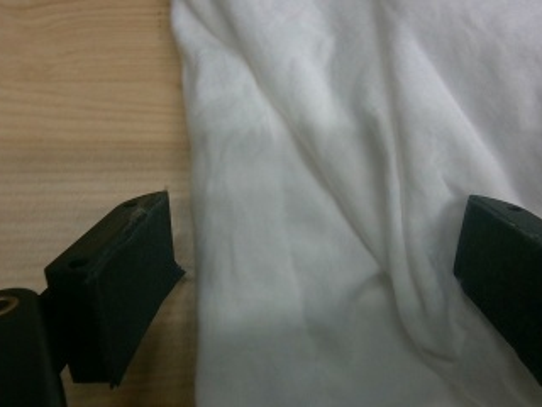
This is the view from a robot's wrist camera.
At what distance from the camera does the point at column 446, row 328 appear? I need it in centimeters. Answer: Roughly 8.9 cm.
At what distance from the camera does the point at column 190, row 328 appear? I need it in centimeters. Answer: Roughly 8.7 cm.
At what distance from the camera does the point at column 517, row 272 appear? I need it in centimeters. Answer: Roughly 7.5 cm.
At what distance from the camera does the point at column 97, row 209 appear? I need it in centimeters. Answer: Roughly 10.6 cm.
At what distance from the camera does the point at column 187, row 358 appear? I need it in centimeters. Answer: Roughly 9.1 cm.
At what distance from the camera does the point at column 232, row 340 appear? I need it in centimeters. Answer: Roughly 8.6 cm.
